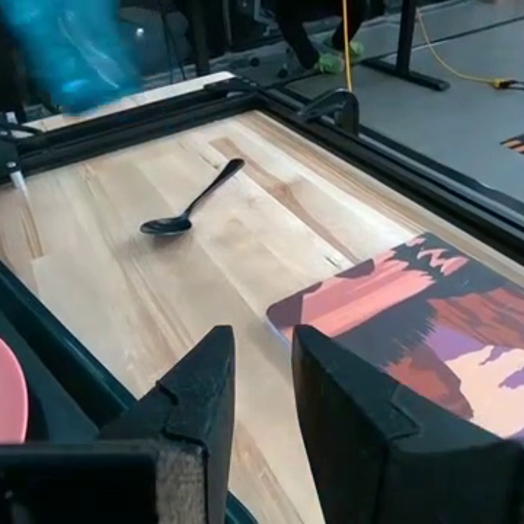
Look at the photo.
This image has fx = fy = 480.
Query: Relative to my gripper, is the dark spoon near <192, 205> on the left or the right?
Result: It's left for the dark spoon near <192, 205>.
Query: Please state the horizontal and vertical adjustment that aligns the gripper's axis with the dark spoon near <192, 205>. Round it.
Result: It's 4 centimetres left and 5 centimetres down.
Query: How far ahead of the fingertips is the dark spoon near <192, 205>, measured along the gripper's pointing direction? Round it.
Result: Approximately 33 centimetres.
